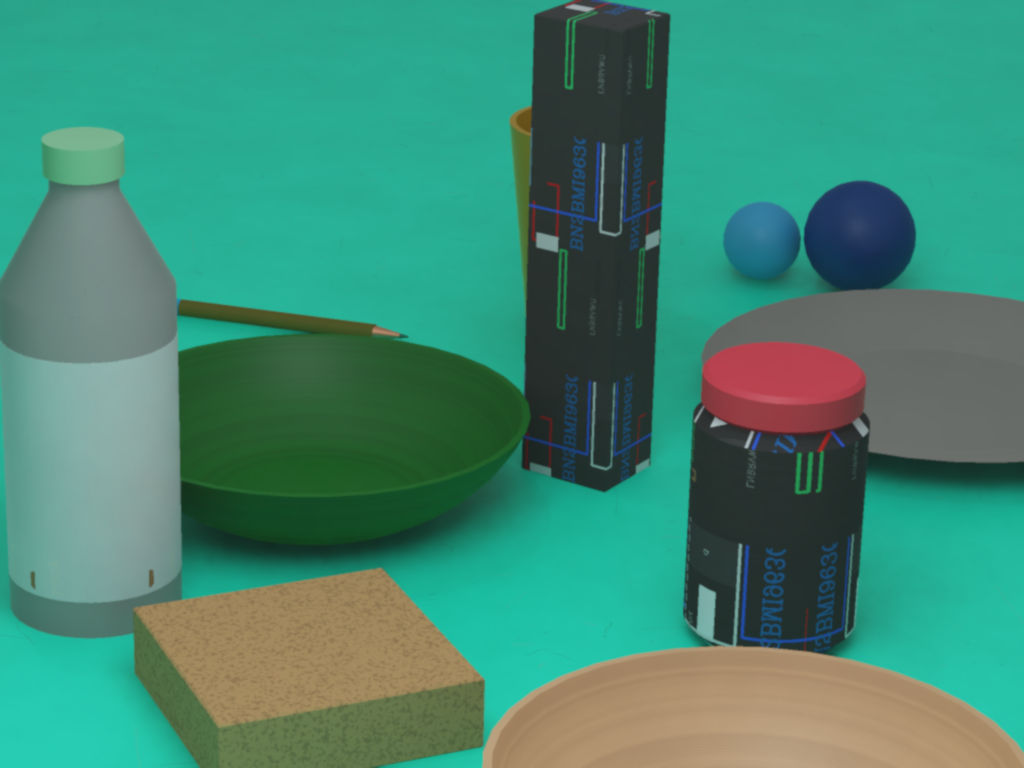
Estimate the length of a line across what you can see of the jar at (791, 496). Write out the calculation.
Real size ~ 6.5 cm
Endpoints: (689, 489), (863, 502)
Size in pixels = sqrt((863 - 689)**2 + (502 - 489)**2) = 174 px
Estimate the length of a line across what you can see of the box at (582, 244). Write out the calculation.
Real size ~ 5.5 cm
Endpoints: (528, 242), (659, 248)
Size in pixels = sqrt((659 - 528)**2 + (248 - 242)**2) = 131 px
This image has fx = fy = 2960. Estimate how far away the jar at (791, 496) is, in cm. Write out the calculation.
Depth = focal length * real size / size in pixels = 2960 * 6.5 / 174 = 110.6 cm
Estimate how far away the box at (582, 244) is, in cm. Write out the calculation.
Depth = focal length * real size / size in pixels = 2960 * 5.5 / 131 = 124.3 cm
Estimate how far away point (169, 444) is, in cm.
111.6
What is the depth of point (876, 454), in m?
1.31
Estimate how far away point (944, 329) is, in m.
1.43
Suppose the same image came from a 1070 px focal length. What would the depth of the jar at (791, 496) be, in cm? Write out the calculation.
Depth = focal length * real size / size in pixels = 1070 * 6.5 / 174 = 40.0 cm
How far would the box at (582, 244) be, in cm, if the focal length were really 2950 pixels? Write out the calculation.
Depth = focal length * real size / size in pixels = 2950 * 5.5 / 131 = 123.9 cm
